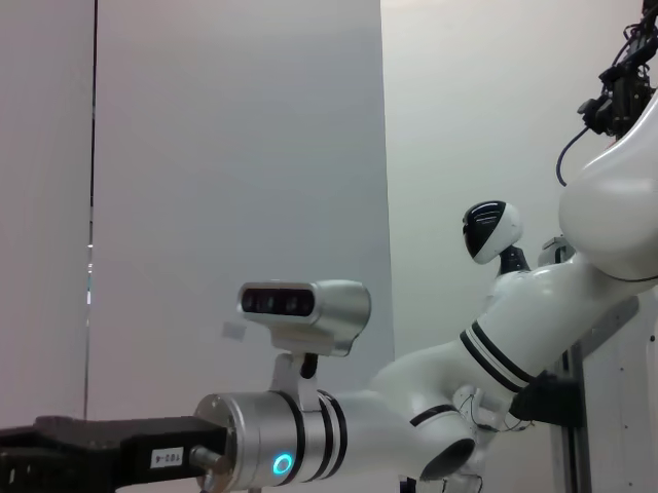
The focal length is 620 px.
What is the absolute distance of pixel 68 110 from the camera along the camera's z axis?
822mm

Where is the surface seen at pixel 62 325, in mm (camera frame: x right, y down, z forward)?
(-324, 95, 789)

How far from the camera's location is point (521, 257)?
2046 millimetres

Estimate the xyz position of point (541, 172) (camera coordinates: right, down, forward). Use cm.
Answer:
(87.7, -30.9, 252.2)

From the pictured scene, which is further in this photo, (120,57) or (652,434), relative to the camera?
(652,434)

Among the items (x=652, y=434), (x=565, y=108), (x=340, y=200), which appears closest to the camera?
(x=340, y=200)

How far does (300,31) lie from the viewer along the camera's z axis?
0.843 meters

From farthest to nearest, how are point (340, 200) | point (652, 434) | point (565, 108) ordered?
1. point (565, 108)
2. point (652, 434)
3. point (340, 200)

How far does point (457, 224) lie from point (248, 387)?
1880 mm

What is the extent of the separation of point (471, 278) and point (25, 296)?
202.3cm

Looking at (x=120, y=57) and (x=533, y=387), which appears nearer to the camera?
(x=120, y=57)

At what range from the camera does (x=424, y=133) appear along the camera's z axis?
8.510 feet

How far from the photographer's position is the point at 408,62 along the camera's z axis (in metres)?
2.628

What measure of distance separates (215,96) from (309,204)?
0.199 m

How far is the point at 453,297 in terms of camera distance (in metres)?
2.521

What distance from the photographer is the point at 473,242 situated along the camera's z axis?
2057 mm

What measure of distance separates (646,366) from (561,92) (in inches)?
47.89

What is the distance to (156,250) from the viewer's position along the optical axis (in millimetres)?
837

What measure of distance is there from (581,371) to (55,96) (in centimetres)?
162.5

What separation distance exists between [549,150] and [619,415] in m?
1.130

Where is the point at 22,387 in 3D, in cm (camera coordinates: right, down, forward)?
(-33.8, 15.7, 71.3)

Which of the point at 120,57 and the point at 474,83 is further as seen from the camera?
the point at 474,83

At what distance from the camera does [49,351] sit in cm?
76.4
